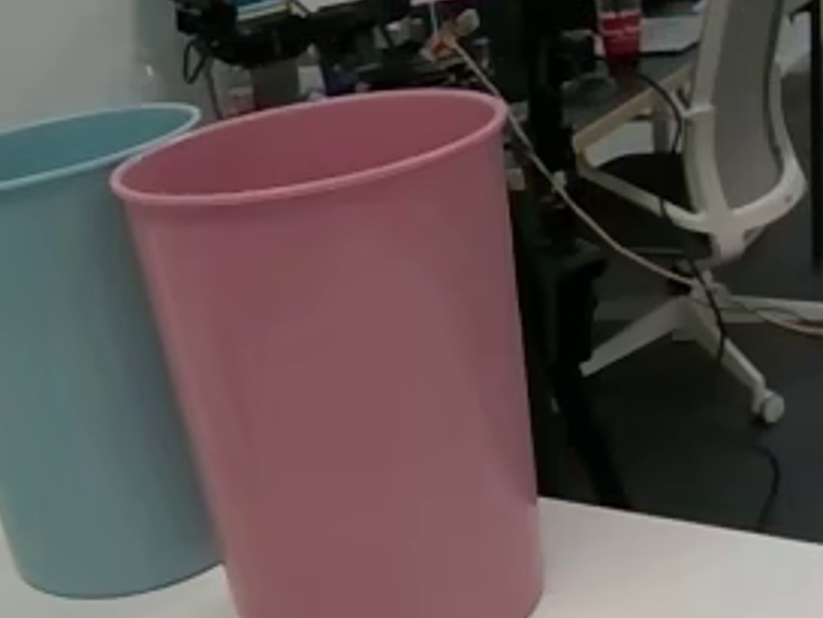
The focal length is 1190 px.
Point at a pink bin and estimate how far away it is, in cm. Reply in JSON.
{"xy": [342, 342], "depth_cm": 44.2}
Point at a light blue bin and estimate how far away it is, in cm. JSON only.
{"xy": [31, 281], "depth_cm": 54.2}
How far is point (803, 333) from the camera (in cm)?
261.4
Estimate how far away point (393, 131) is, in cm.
55.0
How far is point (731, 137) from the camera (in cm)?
231.2
